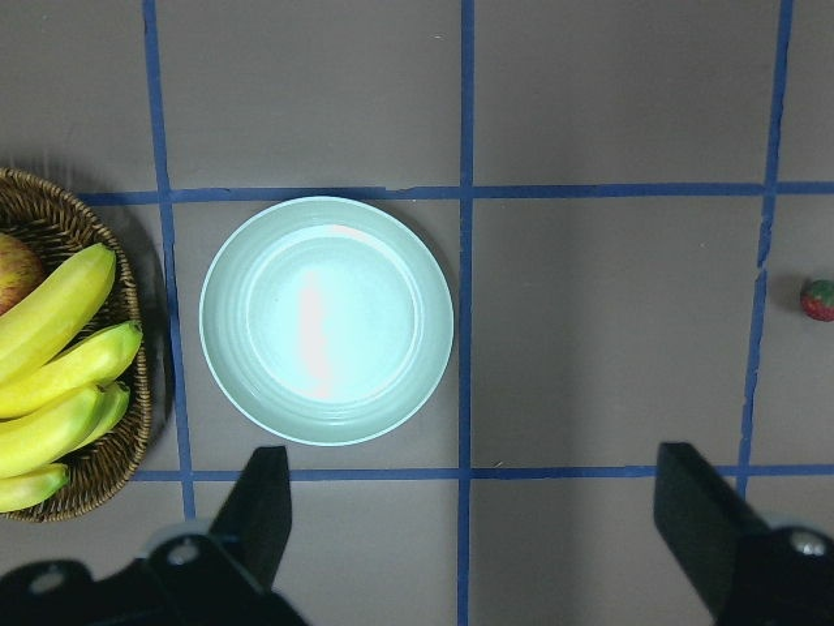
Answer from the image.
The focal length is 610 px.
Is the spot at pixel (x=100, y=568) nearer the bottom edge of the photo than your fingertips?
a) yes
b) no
a

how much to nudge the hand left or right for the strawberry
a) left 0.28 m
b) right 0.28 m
b

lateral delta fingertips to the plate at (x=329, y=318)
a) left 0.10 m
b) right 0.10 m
a

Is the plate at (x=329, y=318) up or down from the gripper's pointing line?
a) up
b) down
b

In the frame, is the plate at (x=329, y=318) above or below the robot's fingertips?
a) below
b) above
b

